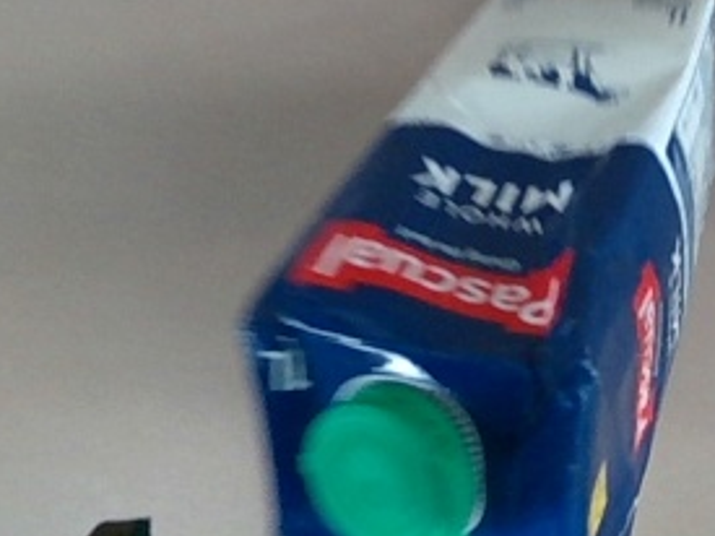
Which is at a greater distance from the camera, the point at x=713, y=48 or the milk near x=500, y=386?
point at x=713, y=48

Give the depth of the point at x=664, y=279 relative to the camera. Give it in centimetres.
23.2

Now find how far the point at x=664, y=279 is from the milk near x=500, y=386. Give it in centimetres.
8.1

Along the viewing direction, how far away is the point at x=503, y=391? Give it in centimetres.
17.0

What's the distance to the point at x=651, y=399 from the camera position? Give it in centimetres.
22.3

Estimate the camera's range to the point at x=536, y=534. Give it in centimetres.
17.6

